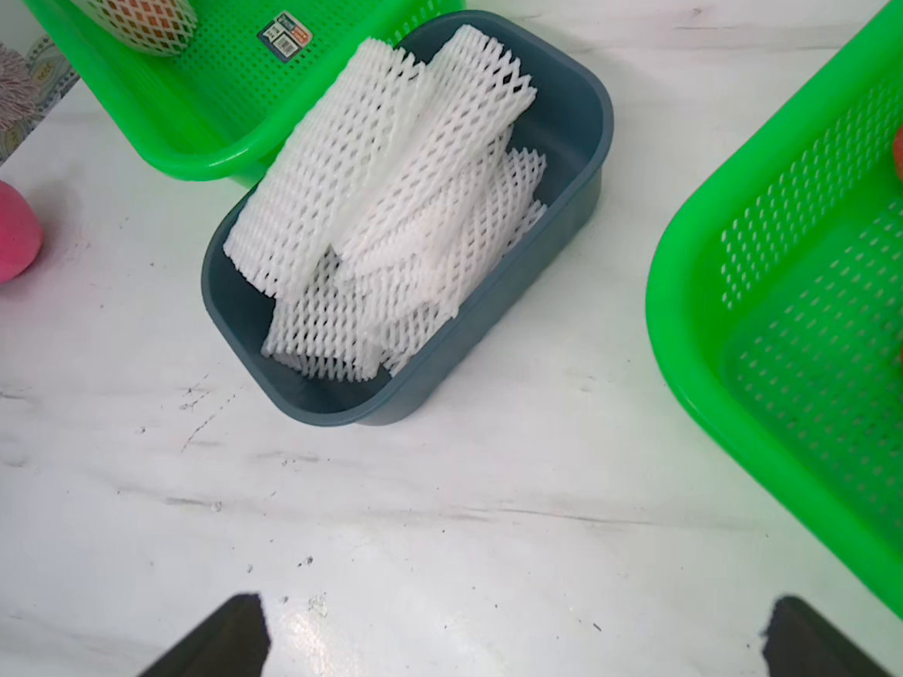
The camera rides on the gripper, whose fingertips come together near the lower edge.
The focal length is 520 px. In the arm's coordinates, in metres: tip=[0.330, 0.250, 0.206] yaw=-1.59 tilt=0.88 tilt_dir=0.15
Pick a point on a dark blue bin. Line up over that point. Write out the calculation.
Dark blue bin: pixel (564, 127)
Spot straight below the gripper: (592, 597)
Gap right in the image ≈ -0.002 m
Gap up in the image ≈ 0.264 m
Image right, in the arm's axes = (cos(yaw), sin(yaw)) = (cos(-1.59), sin(-1.59)) = (-0.019, -1.000)
Image up, in the arm's axes = (-sin(yaw), cos(yaw)) = (1.000, -0.019)
Move = gap right * image right + gap up * image up = -0.002 * (-0.019, -1.000) + 0.264 * (1.000, -0.019) = (0.264, -0.003) m
Target = tip + move = (0.330, 0.250) + (0.264, -0.003) = (0.594, 0.247) m
Length of the move = sqrt(0.264^2 + (-0.003)^2) = 0.264 m
Lined up before moving (within 0.02 m)? 0.264 >= 0.02, so no
